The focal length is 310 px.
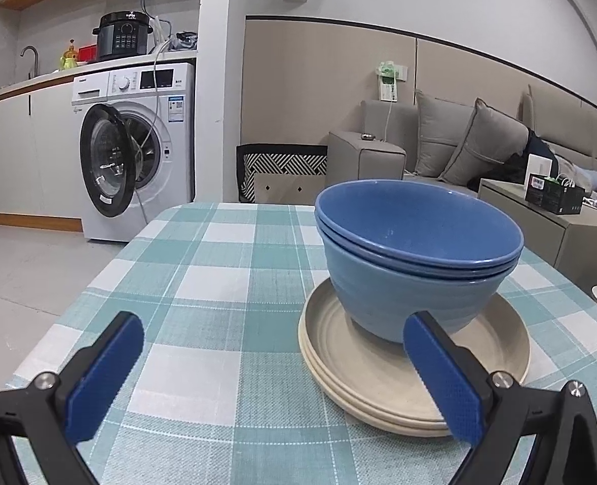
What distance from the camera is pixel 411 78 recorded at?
1620 mm

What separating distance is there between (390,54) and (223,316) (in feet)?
6.077

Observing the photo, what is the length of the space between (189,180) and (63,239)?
0.837 m

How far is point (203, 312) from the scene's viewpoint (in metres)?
0.289

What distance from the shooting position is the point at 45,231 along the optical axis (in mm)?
1394

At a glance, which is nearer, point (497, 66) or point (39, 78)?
point (39, 78)

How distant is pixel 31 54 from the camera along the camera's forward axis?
1340mm

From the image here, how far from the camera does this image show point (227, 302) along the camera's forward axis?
0.311 meters

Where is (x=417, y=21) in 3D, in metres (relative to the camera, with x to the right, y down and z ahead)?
(0.790, -1.366, 1.489)

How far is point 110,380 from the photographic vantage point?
0.076 metres

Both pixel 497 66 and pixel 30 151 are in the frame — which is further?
pixel 497 66

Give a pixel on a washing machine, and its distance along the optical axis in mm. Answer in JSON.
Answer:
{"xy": [134, 159], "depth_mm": 981}

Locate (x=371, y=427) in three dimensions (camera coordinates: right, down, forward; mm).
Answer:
(52, 127, 183)

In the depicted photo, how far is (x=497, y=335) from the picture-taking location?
238 mm

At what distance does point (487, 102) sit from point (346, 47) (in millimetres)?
1035

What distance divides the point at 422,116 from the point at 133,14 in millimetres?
1572

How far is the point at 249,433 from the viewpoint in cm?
17.3

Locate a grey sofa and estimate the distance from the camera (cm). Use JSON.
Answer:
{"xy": [369, 160], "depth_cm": 105.0}

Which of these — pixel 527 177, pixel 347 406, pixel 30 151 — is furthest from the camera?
pixel 30 151

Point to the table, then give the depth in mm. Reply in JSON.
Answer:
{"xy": [194, 301], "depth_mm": 304}
